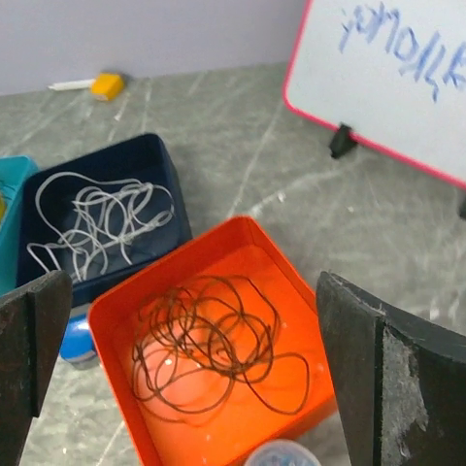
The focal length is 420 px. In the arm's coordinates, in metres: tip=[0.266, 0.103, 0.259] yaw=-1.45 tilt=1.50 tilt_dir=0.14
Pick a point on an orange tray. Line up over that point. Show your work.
Orange tray: at (211, 439)
Where the gripper would land: (276, 428)
Gap right in the image ≈ -0.055 m
Gap up in the image ≈ -0.006 m
Image right, in the arm's axes = (cos(yaw), sin(yaw)) = (cos(-1.45), sin(-1.45)) = (0.121, -0.993)
Image up, in the arm's axes = (-sin(yaw), cos(yaw)) = (0.993, 0.121)
Move = gap right × image right + gap up × image up = -0.055 × (0.121, -0.993) + (-0.006) × (0.993, 0.121) = (-0.013, 0.054) m
Goal = tip + move = (0.266, 0.103) + (-0.013, 0.054) = (0.253, 0.157) m
Length of the move = √((-0.013)² + 0.054²) = 0.056 m
Lined up before the move (within 0.02 m)? 0.056 ≥ 0.02, so no
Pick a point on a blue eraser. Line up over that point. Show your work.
Blue eraser: at (76, 351)
Where the gripper would land: (276, 428)
Gap right in the image ≈ -0.187 m
Gap up in the image ≈ 0.074 m
Image right, in the arm's axes = (cos(yaw), sin(yaw)) = (cos(-1.45), sin(-1.45)) = (0.121, -0.993)
Image up, in the arm's axes = (-sin(yaw), cos(yaw)) = (0.993, 0.121)
Move = gap right × image right + gap up × image up = -0.187 × (0.121, -0.993) + 0.074 × (0.993, 0.121) = (0.051, 0.195) m
Goal = tip + move = (0.266, 0.103) + (0.051, 0.195) = (0.317, 0.298) m
Length of the move = √(0.051² + 0.195²) = 0.202 m
Lined up before the move (within 0.02 m)? 0.202 ≥ 0.02, so no
